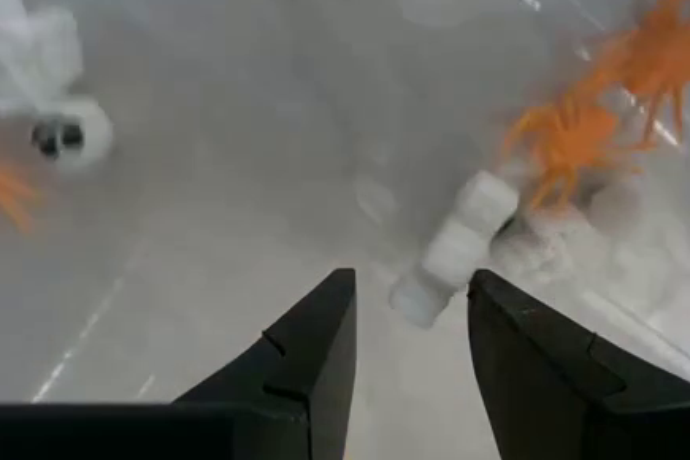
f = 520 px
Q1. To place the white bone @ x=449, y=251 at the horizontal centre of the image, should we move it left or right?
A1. left

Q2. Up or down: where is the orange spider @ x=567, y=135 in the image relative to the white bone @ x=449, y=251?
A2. up

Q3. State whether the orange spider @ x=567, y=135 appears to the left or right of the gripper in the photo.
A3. right

